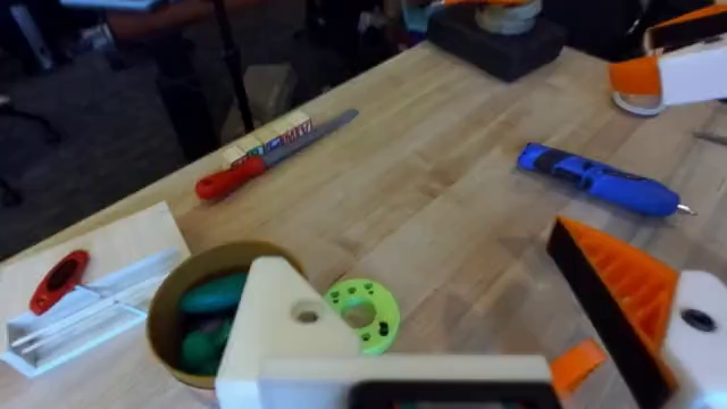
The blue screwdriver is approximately 1.8 inches in width.
